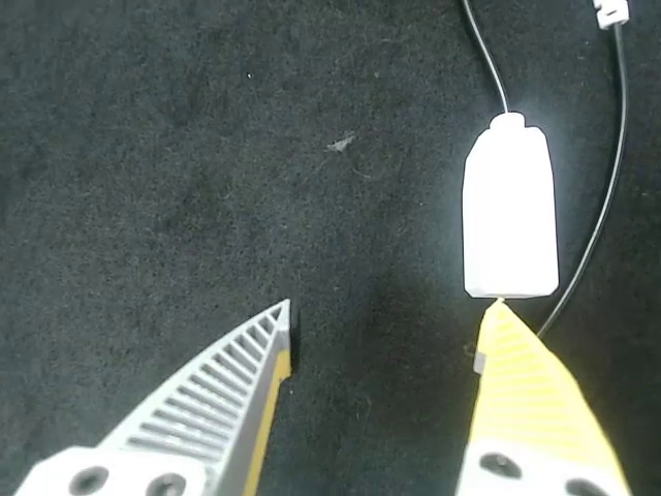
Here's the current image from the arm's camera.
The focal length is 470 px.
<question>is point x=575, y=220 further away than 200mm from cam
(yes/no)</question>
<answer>No.</answer>
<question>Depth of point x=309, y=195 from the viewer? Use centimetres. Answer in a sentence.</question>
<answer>Point x=309, y=195 has a depth from the camera of 16.1cm.</answer>
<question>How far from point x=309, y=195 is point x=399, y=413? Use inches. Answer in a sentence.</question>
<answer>Point x=399, y=413 and point x=309, y=195 are 3.1in apart.</answer>
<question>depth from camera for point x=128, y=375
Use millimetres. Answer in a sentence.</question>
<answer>Point x=128, y=375 sits 159mm from the camera.</answer>
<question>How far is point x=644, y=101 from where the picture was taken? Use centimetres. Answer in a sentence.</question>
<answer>Relative to the camera, point x=644, y=101 sits at a depth of 15.8cm.</answer>
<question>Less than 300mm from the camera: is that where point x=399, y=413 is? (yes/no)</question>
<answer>Yes.</answer>
